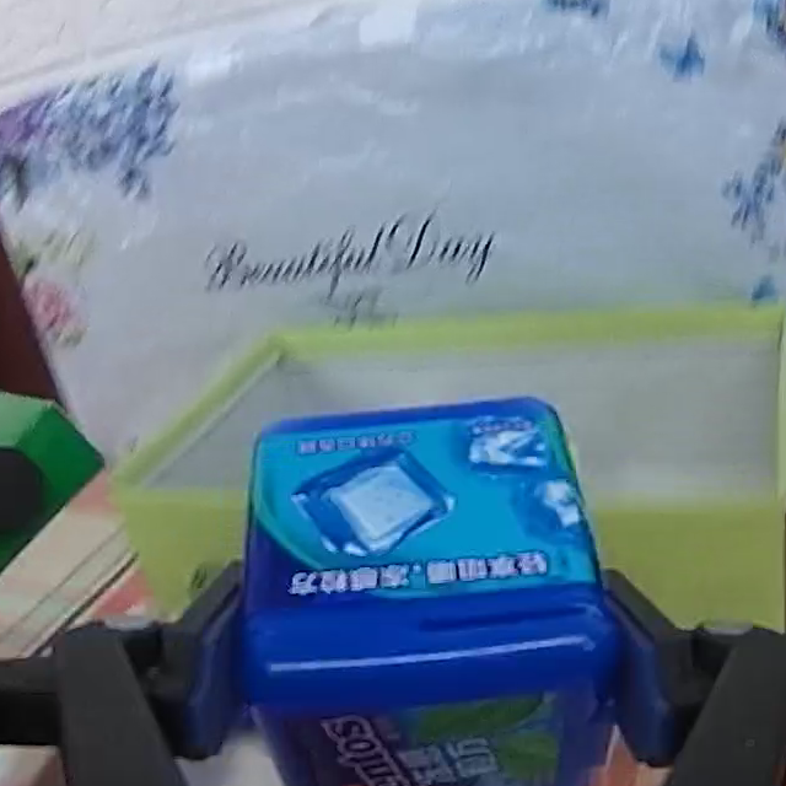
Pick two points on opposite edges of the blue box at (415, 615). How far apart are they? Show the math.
Physical size ~ 4.6 cm
Edges: (244, 631), (603, 598)
Size in the image = sqrt((603 - 244)**2 + (631 - 598)**2) = 361 px
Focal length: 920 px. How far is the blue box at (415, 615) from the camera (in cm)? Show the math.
Distance from the camera = focal length * physical size / size in the image = 920 * 4.6 / 361 = 11.7 cm
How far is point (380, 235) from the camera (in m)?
0.465
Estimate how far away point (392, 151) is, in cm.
44.3
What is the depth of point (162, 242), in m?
0.517
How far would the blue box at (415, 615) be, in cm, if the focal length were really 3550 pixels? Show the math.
Distance from the camera = focal length * physical size / size in the image = 3550 * 4.6 / 361 = 45.2 cm
